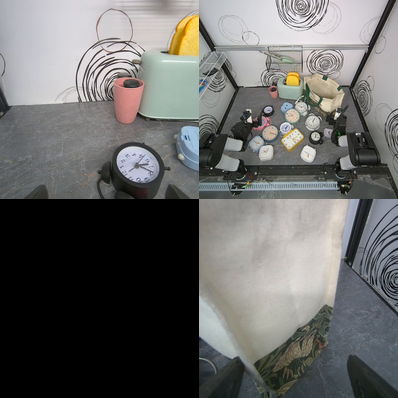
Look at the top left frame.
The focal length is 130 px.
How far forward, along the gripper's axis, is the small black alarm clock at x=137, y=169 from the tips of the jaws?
0.094 m.
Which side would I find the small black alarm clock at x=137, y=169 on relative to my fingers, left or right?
Right.
